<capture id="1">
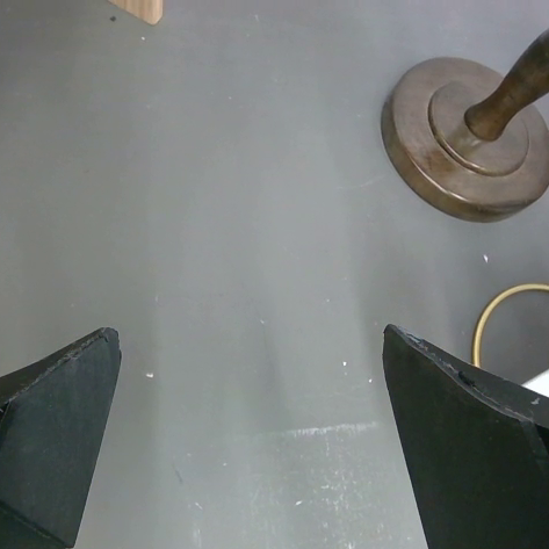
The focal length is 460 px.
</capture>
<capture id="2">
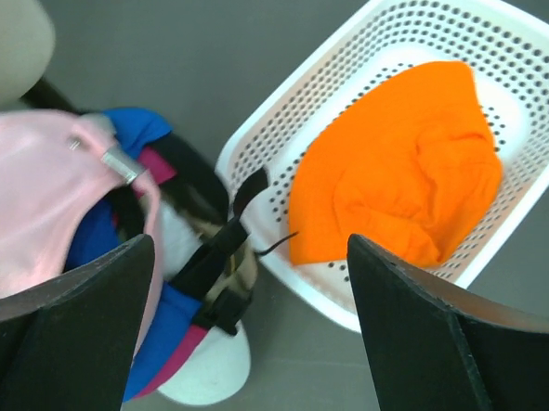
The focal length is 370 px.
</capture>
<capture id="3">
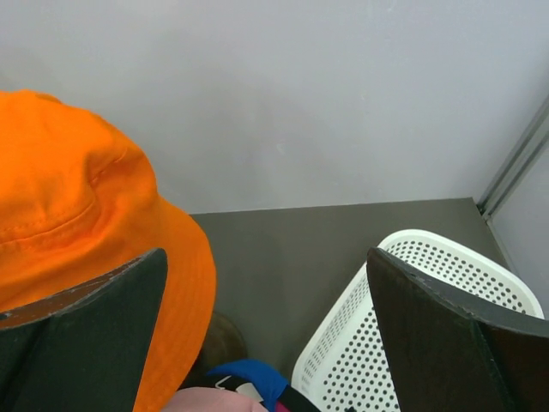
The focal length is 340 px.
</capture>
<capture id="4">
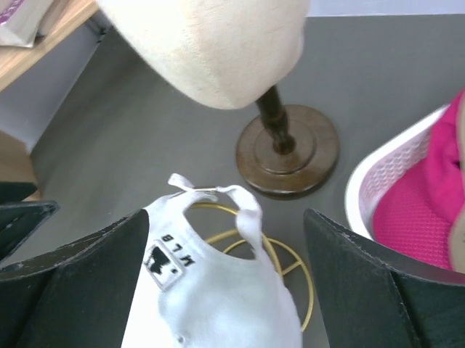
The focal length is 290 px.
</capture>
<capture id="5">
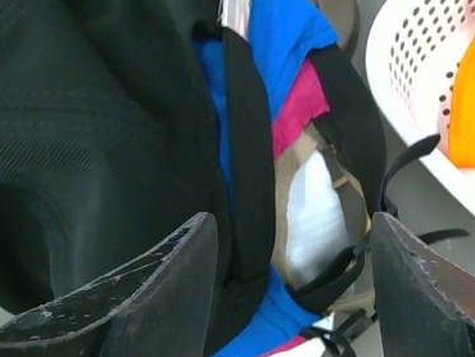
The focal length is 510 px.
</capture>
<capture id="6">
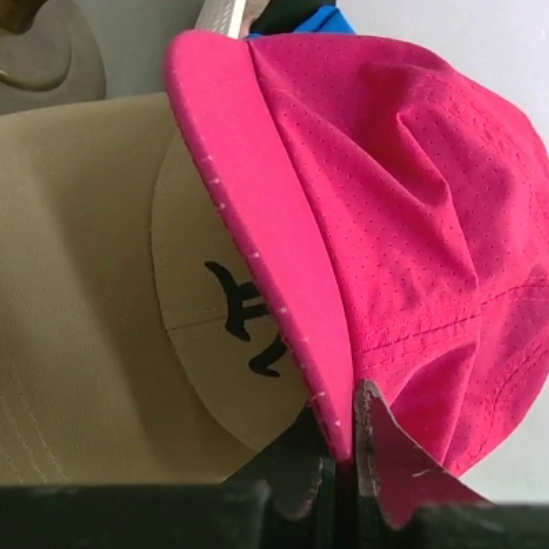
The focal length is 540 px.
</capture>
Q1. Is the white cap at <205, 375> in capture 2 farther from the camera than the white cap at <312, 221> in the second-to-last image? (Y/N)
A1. Y

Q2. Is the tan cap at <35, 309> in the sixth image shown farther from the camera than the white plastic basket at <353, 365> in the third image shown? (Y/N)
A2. N

